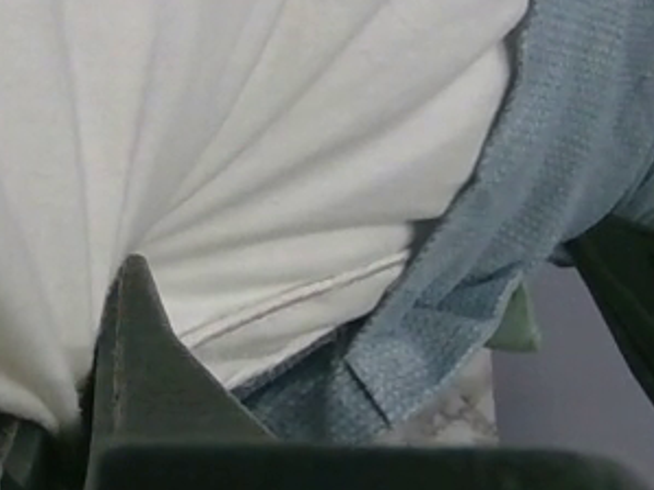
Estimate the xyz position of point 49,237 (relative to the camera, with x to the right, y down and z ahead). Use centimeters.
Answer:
(-2.7, -0.1, 9.1)

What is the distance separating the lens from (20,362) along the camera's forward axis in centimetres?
8.9

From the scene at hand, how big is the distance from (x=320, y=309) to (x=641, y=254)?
0.841ft

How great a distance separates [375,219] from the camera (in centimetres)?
18.7

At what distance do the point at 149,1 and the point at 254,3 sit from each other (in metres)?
0.02

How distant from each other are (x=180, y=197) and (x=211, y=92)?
17 millimetres

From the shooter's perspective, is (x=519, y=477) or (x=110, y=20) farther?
(x=110, y=20)

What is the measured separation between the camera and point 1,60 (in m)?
0.08

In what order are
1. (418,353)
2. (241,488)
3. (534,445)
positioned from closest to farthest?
(241,488) → (418,353) → (534,445)

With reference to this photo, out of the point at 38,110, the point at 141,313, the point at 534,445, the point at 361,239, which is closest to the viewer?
the point at 38,110

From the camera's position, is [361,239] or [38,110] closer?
[38,110]

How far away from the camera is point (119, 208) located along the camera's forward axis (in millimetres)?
105

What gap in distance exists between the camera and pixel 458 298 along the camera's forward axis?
243 mm

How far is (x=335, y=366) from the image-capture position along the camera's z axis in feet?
0.74

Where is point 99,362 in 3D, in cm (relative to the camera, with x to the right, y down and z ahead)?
(-2.4, 1.2, 9.8)

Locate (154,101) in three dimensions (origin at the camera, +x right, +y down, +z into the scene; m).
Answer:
(-0.020, -0.016, 0.107)

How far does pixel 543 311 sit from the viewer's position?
33.57 inches

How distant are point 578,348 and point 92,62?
2.568 feet

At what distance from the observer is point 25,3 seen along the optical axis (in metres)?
0.08

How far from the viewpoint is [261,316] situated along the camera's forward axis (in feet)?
0.59

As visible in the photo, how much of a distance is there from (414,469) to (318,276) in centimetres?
15.1
